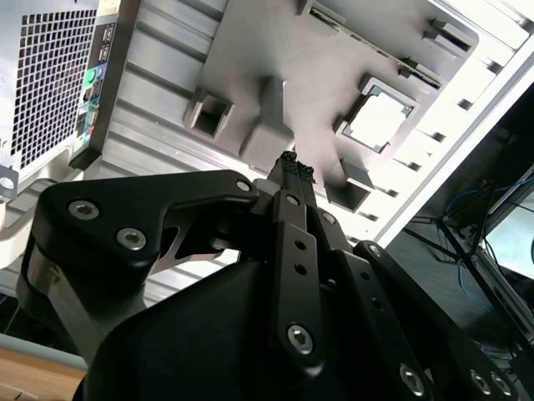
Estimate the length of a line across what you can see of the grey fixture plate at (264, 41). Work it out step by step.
Physical size ~ 21.5 cm
Edges: (213, 46), (388, 158)
Apparent size = sqrt((388 - 213)**2 + (158 - 46)**2) = 208 px
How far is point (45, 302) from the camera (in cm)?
8.3
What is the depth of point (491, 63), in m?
0.314
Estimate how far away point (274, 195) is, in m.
0.130
